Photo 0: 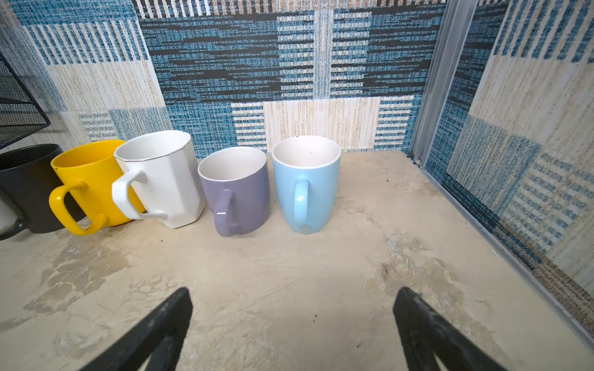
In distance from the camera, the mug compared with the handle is farther.
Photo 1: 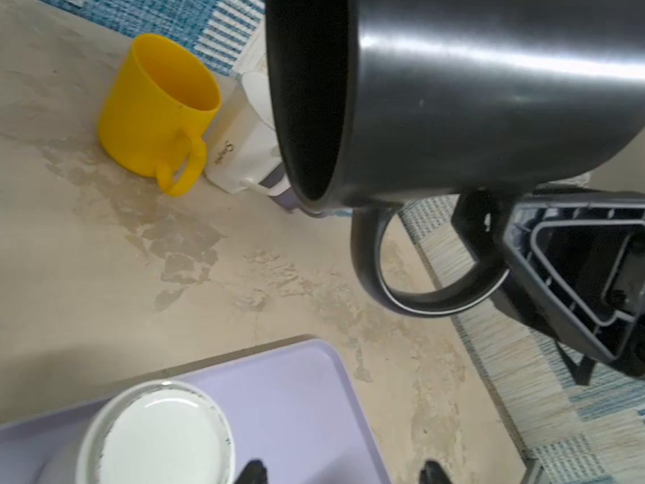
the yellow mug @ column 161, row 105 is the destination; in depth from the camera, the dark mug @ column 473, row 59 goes farther
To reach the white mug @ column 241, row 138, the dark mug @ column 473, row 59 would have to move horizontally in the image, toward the left.
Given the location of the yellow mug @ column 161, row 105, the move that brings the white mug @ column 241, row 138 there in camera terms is 0.045 m to the left, 0.003 m up and 0.075 m back.
